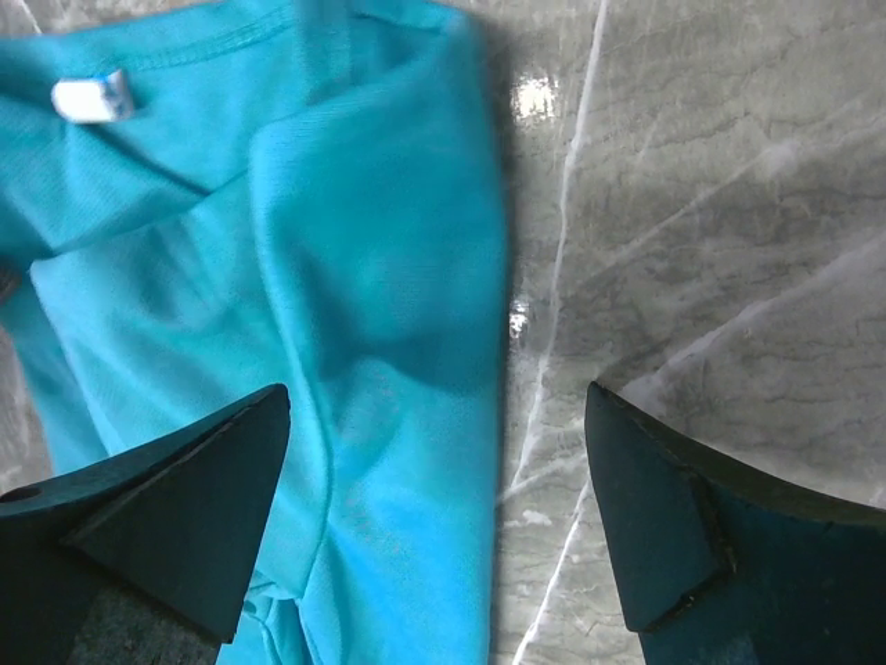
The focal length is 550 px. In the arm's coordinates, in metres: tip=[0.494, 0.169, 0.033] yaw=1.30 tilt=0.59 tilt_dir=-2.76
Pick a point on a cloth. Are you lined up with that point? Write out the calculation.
Cloth: at (287, 222)
Spot straight below the gripper: (440, 390)
Offset right in the picture ≈ -0.038 m
Offset up in the picture ≈ 0.046 m
Picture right, in the arm's axes = (cos(yaw), sin(yaw)) = (cos(1.30), sin(1.30)) = (0.267, 0.964)
Picture up, in the arm's axes = (-sin(yaw), cos(yaw)) = (-0.964, 0.267)
Move = offset right * picture right + offset up * picture up = -0.038 * (0.267, 0.964) + 0.046 * (-0.964, 0.267) = (-0.054, -0.024) m
Goal = tip + move = (0.494, 0.169) + (-0.054, -0.024) = (0.440, 0.145) m
Length of the move = sqrt((-0.054)^2 + (-0.024)^2) = 0.059 m
Lined up (within 0.02 m)? 0.059 >= 0.02, so no
